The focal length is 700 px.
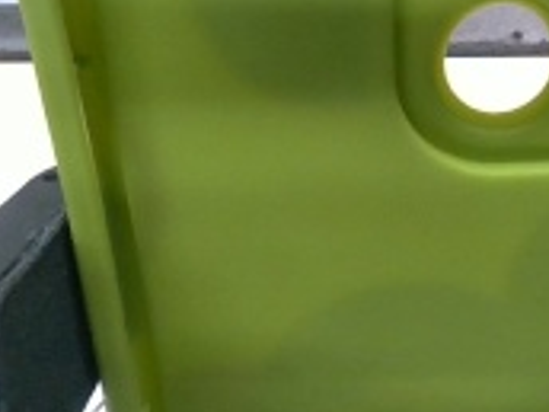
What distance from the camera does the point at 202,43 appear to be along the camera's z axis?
0.075 m

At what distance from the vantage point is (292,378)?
0.292 feet

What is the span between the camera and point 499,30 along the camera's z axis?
4.495 feet

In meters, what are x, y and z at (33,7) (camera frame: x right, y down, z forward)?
(-0.023, -0.020, 0.069)

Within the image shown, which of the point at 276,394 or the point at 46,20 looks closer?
the point at 46,20

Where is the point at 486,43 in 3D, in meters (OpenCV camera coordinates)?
(0.429, -0.328, 1.345)

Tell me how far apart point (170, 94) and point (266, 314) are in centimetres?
2.9

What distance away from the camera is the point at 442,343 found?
0.280 ft

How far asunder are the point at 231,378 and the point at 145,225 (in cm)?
2.2

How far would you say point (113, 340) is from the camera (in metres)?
0.085

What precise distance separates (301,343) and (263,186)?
0.068 ft

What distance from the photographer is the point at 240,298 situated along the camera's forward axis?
0.278 feet

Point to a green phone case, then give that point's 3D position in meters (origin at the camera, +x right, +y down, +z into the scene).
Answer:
[419, 244], at (0.017, 0.004, 0.080)

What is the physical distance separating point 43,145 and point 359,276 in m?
0.222

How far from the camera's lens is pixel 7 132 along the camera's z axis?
0.286 meters

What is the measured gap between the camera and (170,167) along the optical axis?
80 millimetres
